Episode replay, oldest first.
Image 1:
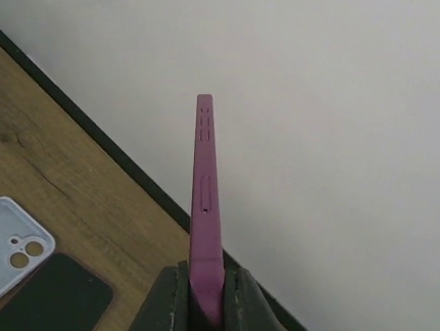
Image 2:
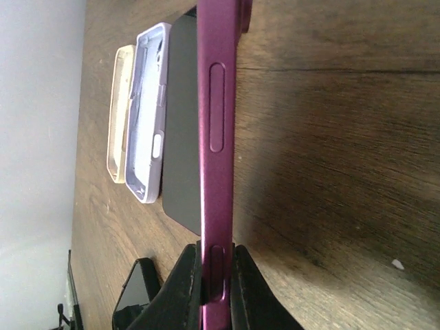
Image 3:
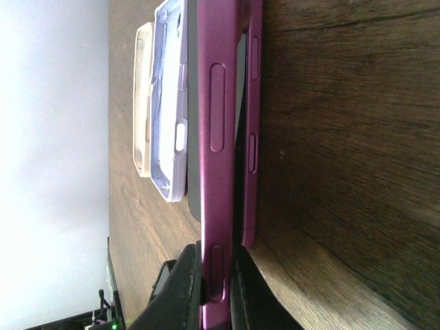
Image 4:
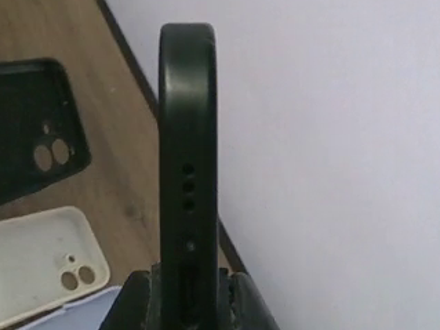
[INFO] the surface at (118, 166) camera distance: 54.4 centimetres.
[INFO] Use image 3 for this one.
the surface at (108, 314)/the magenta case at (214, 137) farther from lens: The surface at (108, 314).
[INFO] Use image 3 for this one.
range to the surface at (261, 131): 12.4 centimetres.
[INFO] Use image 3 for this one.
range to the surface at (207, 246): 7.2 centimetres.
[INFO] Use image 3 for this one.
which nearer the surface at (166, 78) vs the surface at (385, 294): The surface at (385, 294).
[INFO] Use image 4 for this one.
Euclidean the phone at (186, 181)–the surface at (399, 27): 44.1 centimetres.
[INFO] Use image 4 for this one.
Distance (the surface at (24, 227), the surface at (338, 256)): 29.6 centimetres.
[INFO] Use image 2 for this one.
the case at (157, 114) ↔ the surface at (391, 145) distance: 17.1 centimetres.
